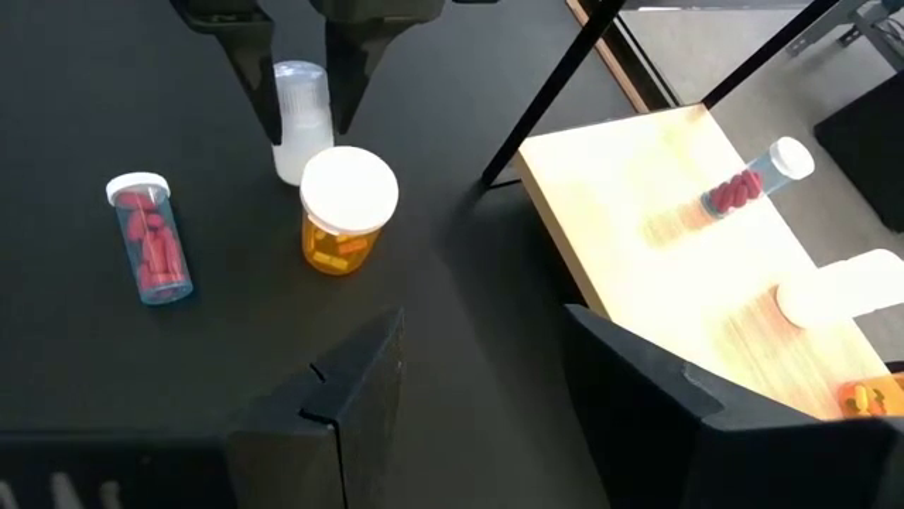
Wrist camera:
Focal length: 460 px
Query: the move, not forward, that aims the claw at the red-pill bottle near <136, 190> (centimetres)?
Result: 16.4 cm left, 0.6 cm up
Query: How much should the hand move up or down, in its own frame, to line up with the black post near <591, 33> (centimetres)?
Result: 7.7 cm up
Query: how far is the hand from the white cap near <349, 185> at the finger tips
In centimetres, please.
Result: 12.8 cm
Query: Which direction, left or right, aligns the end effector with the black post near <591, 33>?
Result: Right
